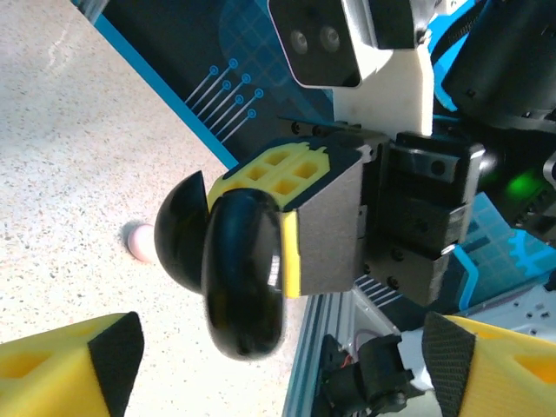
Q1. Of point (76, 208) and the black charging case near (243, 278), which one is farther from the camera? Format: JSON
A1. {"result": "point (76, 208)"}

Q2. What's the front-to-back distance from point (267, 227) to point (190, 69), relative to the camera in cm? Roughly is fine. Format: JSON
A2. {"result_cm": 57}

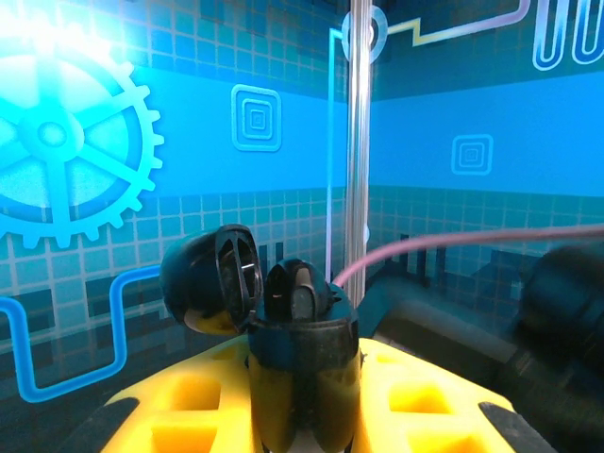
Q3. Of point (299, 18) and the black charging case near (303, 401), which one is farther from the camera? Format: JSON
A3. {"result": "point (299, 18)"}

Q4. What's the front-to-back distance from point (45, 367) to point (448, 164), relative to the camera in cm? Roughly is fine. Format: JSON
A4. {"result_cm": 25}

